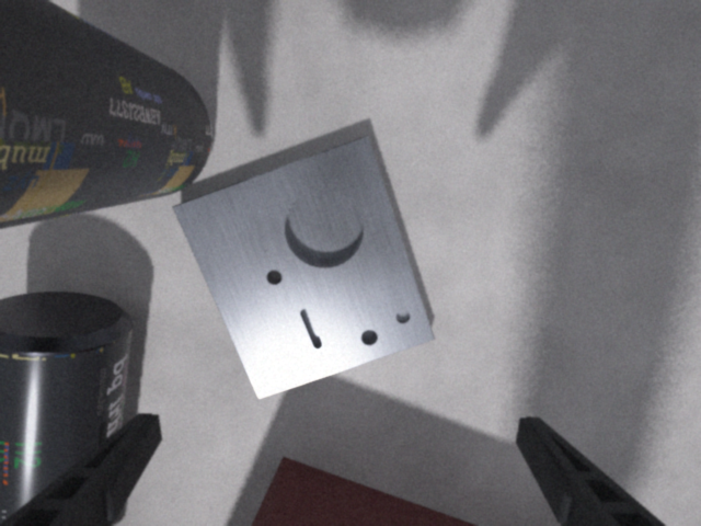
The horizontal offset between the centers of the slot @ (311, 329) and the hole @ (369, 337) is 26mm.
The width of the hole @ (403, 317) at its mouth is 6mm.
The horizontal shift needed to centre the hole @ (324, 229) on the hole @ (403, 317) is 52mm.
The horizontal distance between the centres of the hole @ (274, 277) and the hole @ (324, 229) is 30mm.
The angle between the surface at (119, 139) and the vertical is 0°.
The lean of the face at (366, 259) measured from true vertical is 90°.
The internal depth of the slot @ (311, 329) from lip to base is 6mm.
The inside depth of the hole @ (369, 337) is 7mm.
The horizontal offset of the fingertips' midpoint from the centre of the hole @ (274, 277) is 30mm.
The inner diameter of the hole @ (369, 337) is 8mm.
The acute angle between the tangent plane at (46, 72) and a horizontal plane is 90°.
